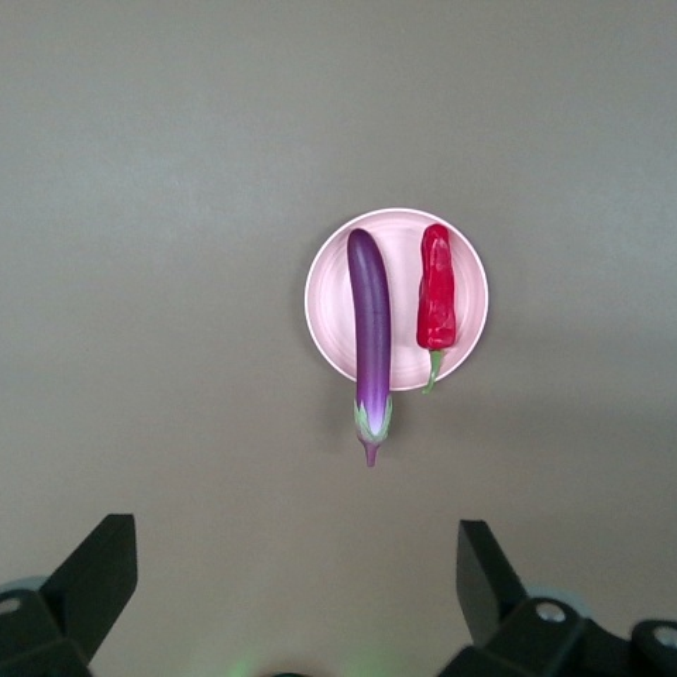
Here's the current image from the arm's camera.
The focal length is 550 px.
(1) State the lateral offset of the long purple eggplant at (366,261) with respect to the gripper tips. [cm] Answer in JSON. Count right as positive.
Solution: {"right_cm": 4.5}
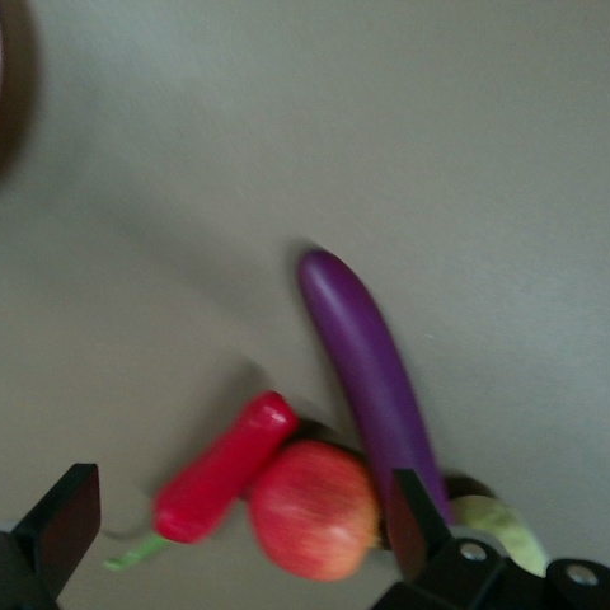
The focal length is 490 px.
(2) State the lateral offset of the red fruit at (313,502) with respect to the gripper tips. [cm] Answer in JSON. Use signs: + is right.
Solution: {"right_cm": 3.0}
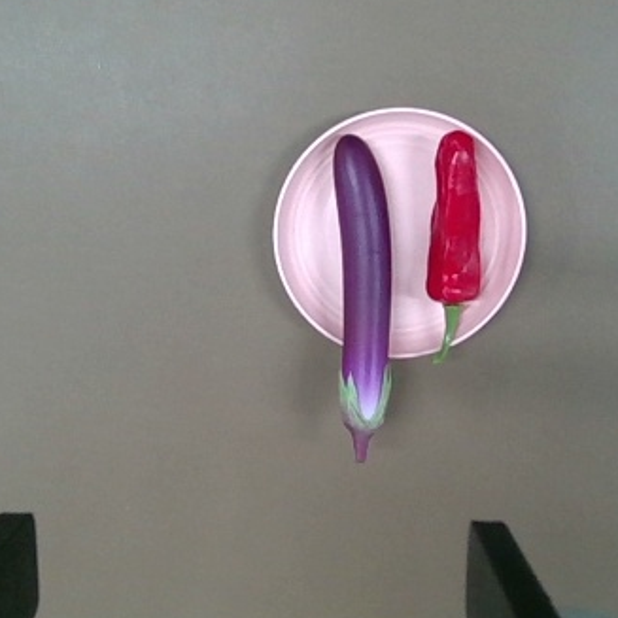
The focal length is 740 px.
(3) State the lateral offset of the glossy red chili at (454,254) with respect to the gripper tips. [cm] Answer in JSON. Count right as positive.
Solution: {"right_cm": 12.7}
